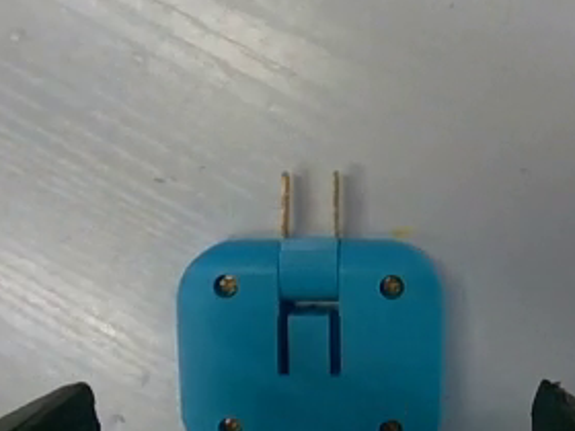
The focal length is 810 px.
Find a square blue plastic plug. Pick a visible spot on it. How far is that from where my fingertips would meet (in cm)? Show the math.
Where the fingertips would meet: pixel (310, 404), depth: about 14.9 cm
Square blue plastic plug: pixel (307, 333), depth: about 19.3 cm
Forward = object depth - fingertip depth = 19.3 - 14.9 = 4.4 cm
Right of the fingertips: about -0.2 cm
Down from the fingertips: about -1.1 cm
Total distance = sqrt(forward^2 + right^2 + down^2) = sqrt(4.4^2 + (-0.2)^2 + (-1.1)^2) = 4.5 cm
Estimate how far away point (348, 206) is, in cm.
20.1
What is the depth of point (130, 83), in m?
0.198
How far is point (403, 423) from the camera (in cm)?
19.6
